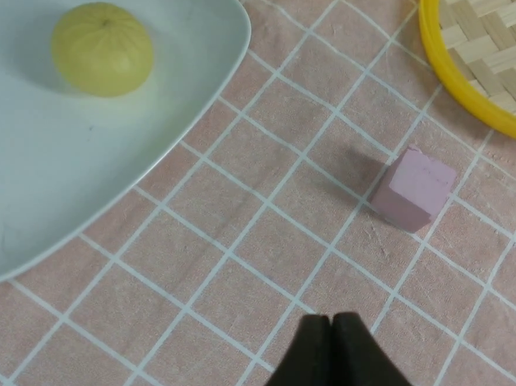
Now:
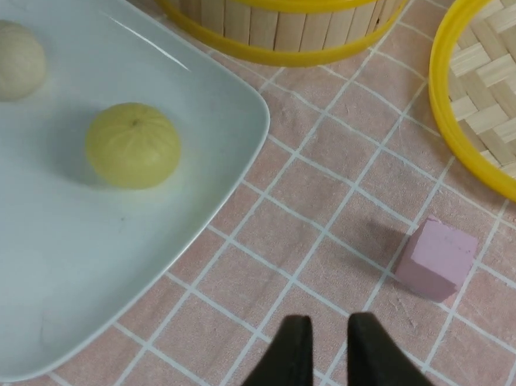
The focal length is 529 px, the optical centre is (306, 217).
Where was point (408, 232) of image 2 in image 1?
[387, 162]
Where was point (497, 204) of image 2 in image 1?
[479, 138]
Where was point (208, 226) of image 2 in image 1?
[181, 143]
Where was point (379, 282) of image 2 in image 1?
[354, 210]
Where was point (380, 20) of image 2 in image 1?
out of view
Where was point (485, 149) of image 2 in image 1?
[474, 78]
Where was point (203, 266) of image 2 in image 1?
[175, 183]
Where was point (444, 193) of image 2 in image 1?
[426, 125]
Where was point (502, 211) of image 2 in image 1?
[482, 146]
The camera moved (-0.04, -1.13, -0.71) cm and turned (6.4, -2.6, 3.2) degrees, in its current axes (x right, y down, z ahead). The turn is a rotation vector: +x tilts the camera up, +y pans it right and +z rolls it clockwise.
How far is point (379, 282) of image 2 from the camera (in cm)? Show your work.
Same point in image 1: (354, 210)
Lens distortion: small
With the camera's turn undone = (354, 210) rotated by (-6.4, 2.6, -3.2) degrees = (380, 266)
Parallax in y = 266 - 282 = -16 px
Pixels from centre = 266 - 217 = 49 px
Depth = (focal length * move down - pixels from centre * move ahead) / parallax = (529 * (-1.13) - 49 * (-0.71)) / (-16) = (-597.77 - (-34.79)) / (-16) = -562.98 / (-16) = 35.2 cm
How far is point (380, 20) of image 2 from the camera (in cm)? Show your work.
Same point in image 1: out of view, so can't triangulate
Depth by eye ≈ 41.1 cm
